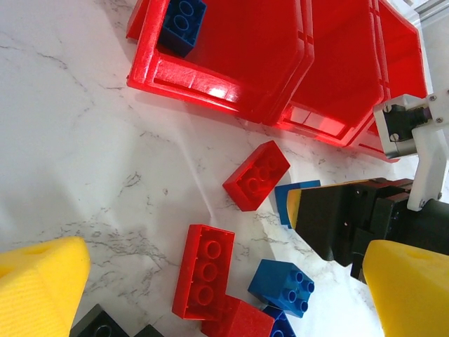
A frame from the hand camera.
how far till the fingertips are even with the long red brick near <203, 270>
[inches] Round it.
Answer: I'd say 3 inches.
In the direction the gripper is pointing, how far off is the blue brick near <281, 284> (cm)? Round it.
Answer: About 8 centimeters, forward only.
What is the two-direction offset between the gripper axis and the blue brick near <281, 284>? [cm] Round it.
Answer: It's 4 centimeters right and 12 centimeters down.
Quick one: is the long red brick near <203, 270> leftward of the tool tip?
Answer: Yes.
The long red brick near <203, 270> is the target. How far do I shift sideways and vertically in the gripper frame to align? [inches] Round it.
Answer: Go 1 inch left and 4 inches down.
